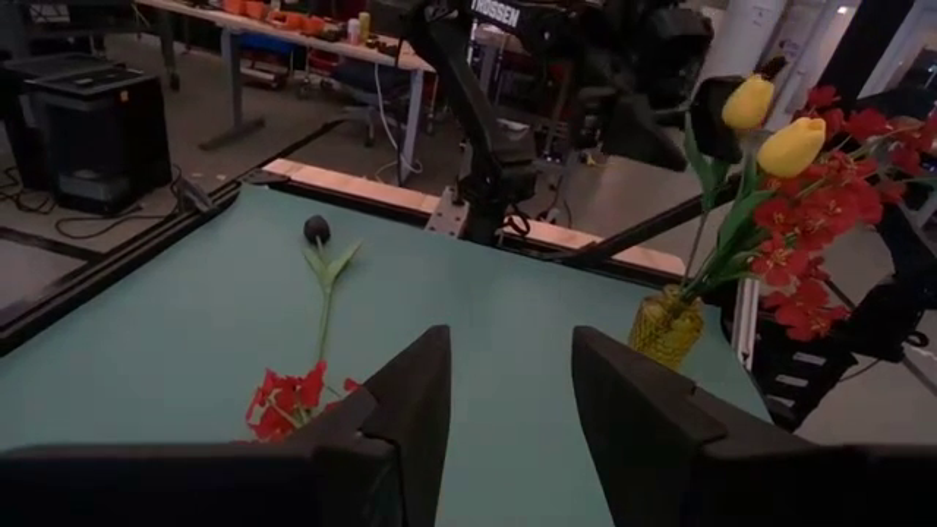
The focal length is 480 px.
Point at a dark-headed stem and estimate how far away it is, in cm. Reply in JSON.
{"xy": [316, 230], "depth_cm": 65.2}
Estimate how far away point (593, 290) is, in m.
0.696
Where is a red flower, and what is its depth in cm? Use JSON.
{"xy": [290, 401], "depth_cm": 35.9}
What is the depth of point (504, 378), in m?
0.508
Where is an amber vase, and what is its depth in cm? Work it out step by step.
Location: (666, 325)
Opposite edges: (638, 307), (697, 339)
Size in the image = √((697 − 638)² + (339 − 307)²) = 67 px
Actual size ≈ 7.4 cm
Distance from the camera = focal length × actual size ÷ size in the image = 480 × 7.4 ÷ 67 = 53.0 cm
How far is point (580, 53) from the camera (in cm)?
50.6
